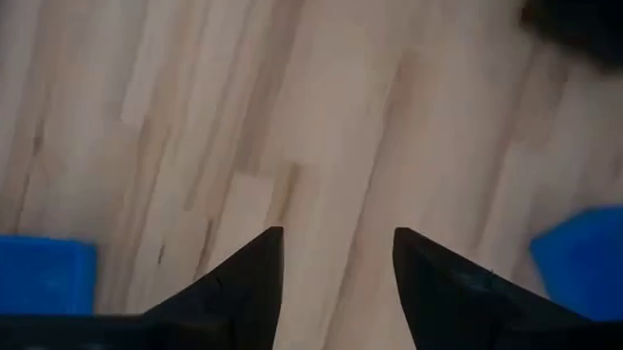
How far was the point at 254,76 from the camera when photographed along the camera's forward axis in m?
0.373

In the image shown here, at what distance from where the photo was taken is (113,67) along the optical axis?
1.173 feet

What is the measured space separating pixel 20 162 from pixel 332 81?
310 millimetres

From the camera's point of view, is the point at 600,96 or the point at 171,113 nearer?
the point at 171,113

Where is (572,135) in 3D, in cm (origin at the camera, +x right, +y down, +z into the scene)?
(29.2, -4.4, 41.6)

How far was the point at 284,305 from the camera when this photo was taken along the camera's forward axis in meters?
0.385

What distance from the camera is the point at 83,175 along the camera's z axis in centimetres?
35.8

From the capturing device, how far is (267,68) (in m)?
0.374

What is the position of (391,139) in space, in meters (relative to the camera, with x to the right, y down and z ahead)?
(0.083, -0.037, 0.392)

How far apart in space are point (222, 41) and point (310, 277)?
0.833 feet

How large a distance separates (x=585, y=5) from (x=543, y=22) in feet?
0.186

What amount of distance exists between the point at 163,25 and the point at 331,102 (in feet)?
0.585

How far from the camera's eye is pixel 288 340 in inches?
15.20

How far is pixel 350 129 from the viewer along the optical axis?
38.6 centimetres

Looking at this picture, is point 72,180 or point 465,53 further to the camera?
point 465,53

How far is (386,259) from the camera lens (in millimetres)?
396

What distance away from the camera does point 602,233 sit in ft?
1.360

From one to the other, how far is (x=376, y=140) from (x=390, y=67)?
0.076 metres

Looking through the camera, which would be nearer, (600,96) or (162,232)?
(162,232)

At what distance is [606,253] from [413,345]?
0.803 feet

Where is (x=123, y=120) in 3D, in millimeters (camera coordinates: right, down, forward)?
(-182, -52, 360)
